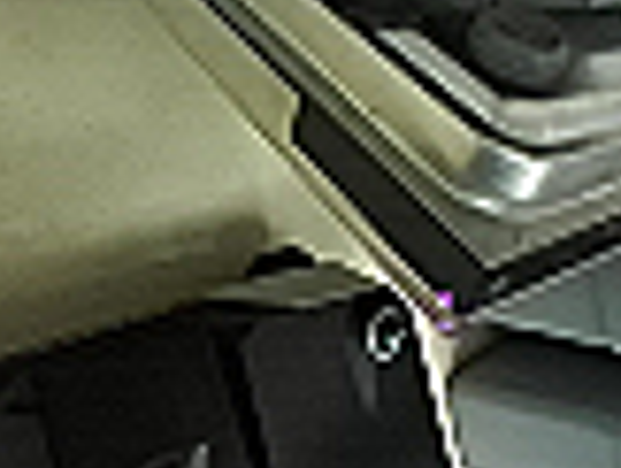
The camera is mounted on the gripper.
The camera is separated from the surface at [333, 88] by 15 in.
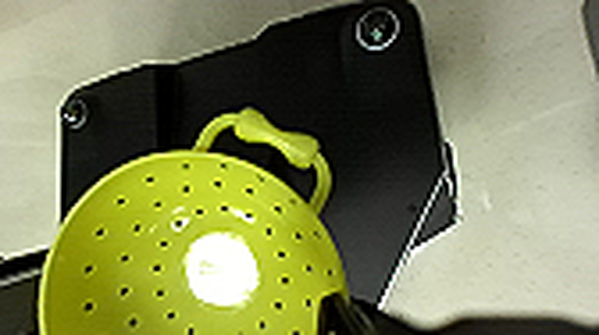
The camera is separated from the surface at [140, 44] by 35 in.
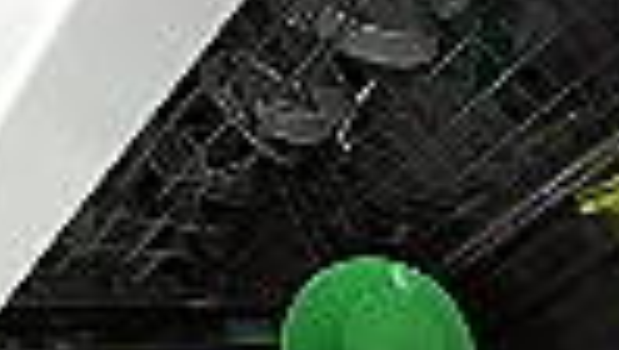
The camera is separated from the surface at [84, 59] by 5 in.
